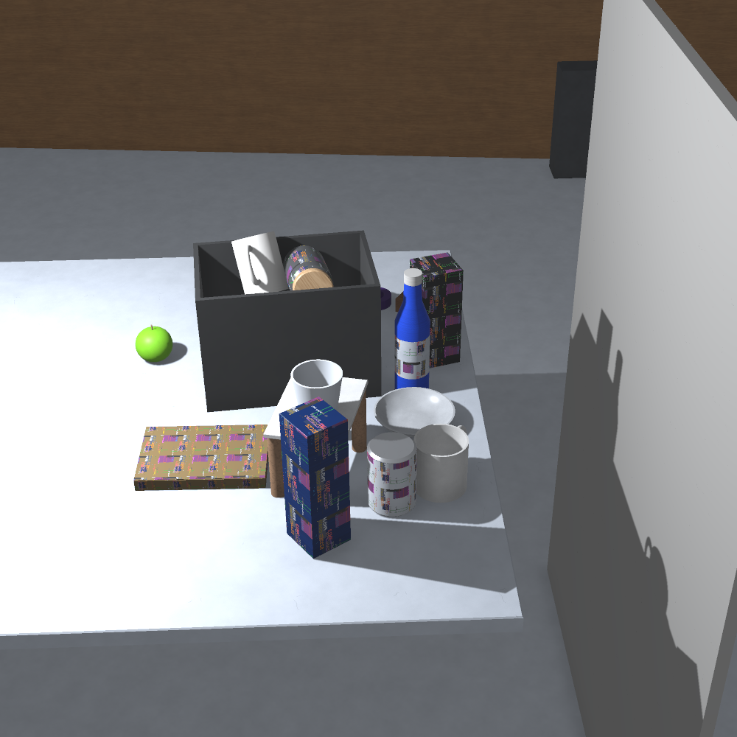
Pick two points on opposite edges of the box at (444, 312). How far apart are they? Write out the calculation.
True size ≈ 20.3 cm
Edges: (433, 255), (455, 362)
Apparent size = √((455 − 433)² + (362 − 255)²) = 109 px
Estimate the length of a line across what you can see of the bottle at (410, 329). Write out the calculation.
True size ≈ 5.9 cm
Edges: (394, 329), (430, 329)
Apparent size = 430 − 394 = 36 px
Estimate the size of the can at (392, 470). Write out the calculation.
True size ≈ 12.6 cm
Edges: (392, 432), (392, 516)
Apparent size = 516 − 432 = 84 px
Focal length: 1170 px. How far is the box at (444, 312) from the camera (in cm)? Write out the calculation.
Depth = focal length × true size ÷ apparent size = 1170 × 20.3 ÷ 109 = 217.9 cm
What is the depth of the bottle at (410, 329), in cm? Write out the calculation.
Depth = focal length × true size ÷ apparent size = 1170 × 5.9 ÷ 36 = 191.8 cm
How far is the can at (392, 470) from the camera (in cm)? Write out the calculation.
Depth = focal length × true size ÷ apparent size = 1170 × 12.6 ÷ 84 = 175.5 cm
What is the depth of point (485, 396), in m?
3.653
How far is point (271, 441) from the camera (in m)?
1.750
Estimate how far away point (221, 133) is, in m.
5.206
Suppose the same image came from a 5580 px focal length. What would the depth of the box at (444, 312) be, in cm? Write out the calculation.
Depth = focal length × true size ÷ apparent size = 5580 × 20.3 ÷ 109 = 1039.2 cm
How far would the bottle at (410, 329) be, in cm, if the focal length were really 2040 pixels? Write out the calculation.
Depth = focal length × true size ÷ apparent size = 2040 × 5.9 ÷ 36 = 334.3 cm
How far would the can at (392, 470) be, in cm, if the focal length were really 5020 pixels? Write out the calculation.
Depth = focal length × true size ÷ apparent size = 5020 × 12.6 ÷ 84 = 753.0 cm
